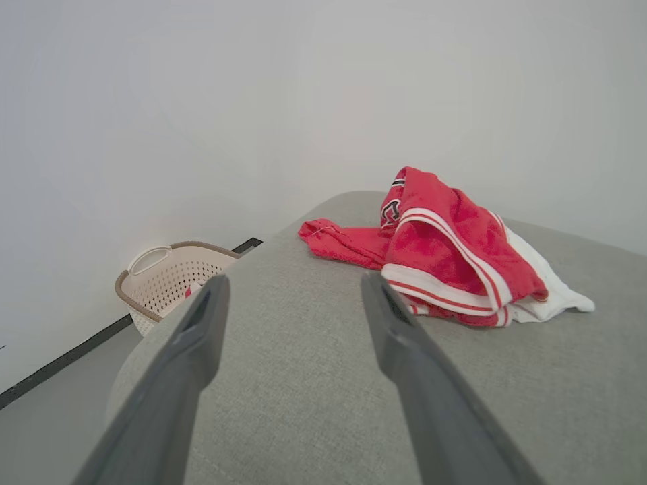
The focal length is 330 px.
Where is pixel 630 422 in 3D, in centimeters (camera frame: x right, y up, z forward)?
(21.0, -12.3, 23.4)

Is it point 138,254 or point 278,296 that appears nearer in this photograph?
point 278,296

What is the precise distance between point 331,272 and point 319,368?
124 mm

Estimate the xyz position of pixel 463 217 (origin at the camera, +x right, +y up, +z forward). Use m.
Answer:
(0.139, 0.026, 0.343)

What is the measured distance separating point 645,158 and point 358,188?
19.60 inches

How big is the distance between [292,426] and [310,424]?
1.2 centimetres

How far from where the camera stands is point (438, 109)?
640 mm

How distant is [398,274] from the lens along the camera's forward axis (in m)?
0.300

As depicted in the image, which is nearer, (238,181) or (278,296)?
(278,296)

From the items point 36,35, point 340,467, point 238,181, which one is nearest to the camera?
point 340,467

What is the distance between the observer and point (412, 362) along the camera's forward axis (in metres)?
0.076

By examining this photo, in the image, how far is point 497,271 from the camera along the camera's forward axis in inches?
11.32

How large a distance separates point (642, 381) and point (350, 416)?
0.224 metres

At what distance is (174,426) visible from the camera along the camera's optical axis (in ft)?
0.199

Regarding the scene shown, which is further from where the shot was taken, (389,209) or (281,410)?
(389,209)

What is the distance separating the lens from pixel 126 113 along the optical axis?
0.590 meters

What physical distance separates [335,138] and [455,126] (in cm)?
25.8

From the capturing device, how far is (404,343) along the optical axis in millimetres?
79

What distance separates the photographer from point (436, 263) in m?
0.301

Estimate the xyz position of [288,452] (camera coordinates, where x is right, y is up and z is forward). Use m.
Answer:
(-0.024, -0.141, 0.224)

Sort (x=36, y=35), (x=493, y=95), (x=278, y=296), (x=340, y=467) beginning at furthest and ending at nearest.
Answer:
(x=493, y=95), (x=36, y=35), (x=278, y=296), (x=340, y=467)

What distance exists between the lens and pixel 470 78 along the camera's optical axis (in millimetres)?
595

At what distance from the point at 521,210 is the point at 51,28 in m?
0.849
